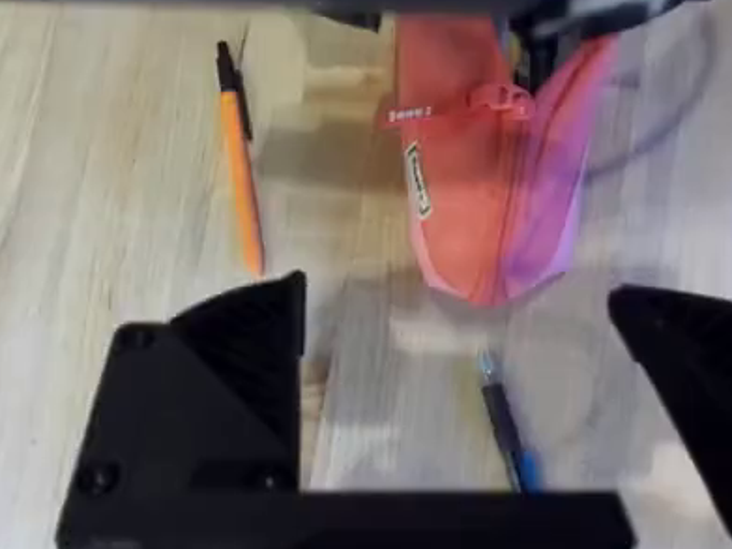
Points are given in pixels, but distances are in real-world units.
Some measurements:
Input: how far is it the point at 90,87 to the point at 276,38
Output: 128mm
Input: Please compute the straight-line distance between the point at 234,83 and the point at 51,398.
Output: 227mm
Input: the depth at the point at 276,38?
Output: 411mm
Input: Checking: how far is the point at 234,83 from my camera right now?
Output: 407mm
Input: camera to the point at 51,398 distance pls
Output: 414mm
